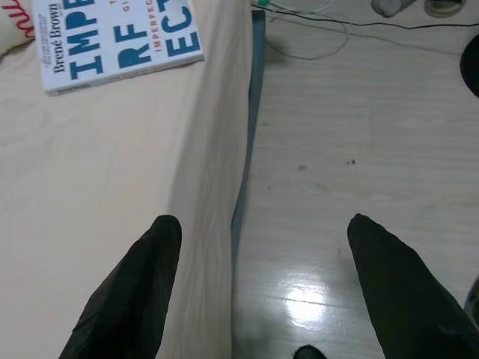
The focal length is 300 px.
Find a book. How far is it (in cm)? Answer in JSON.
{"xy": [93, 43], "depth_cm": 38.2}
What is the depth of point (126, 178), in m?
0.334
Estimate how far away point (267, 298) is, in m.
0.674
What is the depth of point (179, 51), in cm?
37.3
